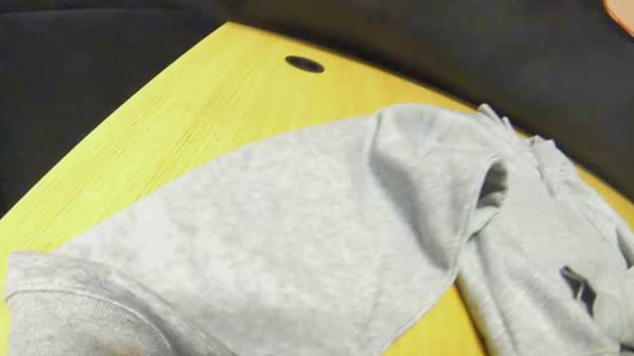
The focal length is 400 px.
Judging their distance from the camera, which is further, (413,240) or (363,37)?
(363,37)

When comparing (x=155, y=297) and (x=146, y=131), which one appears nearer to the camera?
(x=155, y=297)

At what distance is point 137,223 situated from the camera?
0.655 feet

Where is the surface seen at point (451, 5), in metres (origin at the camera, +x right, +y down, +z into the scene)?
(0.229, -0.290, 0.528)

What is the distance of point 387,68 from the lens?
2.059 ft

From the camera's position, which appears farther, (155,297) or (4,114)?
(4,114)

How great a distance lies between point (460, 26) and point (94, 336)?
63.0 cm

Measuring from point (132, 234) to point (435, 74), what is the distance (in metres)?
0.565

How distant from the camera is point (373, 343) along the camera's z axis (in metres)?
0.194

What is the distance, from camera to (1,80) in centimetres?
42.6

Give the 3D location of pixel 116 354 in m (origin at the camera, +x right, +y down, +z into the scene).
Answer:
(-0.072, 0.077, 0.121)

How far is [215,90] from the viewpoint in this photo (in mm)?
395

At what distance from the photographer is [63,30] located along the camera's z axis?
0.443 m

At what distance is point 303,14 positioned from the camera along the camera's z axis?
57.5cm

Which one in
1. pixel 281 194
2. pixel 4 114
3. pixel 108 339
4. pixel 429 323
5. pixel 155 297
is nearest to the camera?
pixel 108 339

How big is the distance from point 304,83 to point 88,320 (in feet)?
1.356

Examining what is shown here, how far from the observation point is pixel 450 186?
0.879 ft

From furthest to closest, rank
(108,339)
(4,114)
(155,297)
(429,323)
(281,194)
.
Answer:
1. (4,114)
2. (281,194)
3. (429,323)
4. (155,297)
5. (108,339)

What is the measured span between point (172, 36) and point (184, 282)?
1.673ft

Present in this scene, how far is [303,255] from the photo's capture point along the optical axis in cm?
22.4

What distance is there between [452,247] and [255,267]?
0.431ft

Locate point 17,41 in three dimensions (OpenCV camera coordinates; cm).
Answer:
(-39.0, -24.0, 40.8)

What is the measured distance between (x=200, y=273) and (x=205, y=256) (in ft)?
0.044
